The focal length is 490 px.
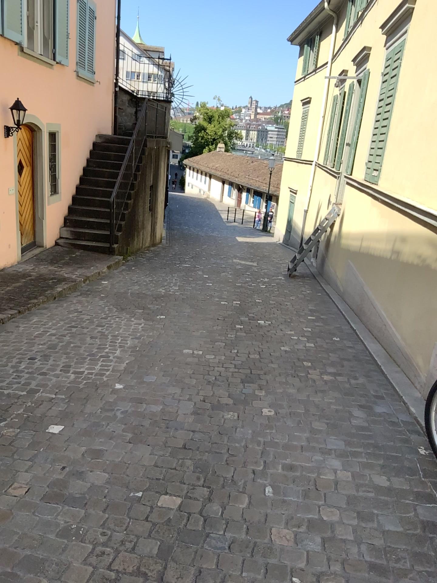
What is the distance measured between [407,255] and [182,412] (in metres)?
2.70

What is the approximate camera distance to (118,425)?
2.91 metres

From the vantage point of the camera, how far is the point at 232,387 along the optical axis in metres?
3.58

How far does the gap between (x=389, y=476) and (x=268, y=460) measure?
0.63m

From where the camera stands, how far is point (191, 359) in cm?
411

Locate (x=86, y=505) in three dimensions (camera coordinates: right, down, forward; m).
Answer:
(-0.60, 0.98, 2.20)

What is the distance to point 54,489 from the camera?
2.30 m

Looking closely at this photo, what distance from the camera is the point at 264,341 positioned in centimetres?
472

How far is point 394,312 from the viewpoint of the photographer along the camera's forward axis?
14.5 ft

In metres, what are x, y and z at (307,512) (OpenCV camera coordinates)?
(0.41, 1.03, 2.24)

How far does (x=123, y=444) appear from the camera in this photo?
271cm

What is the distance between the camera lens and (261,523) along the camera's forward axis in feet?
7.07

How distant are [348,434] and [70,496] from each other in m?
1.63

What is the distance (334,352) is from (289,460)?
204cm

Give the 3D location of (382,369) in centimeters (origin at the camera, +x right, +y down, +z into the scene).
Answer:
(138, 67, 413)

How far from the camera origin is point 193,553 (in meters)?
1.96

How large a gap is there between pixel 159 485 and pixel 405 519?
3.82 ft

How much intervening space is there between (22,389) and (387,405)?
252cm
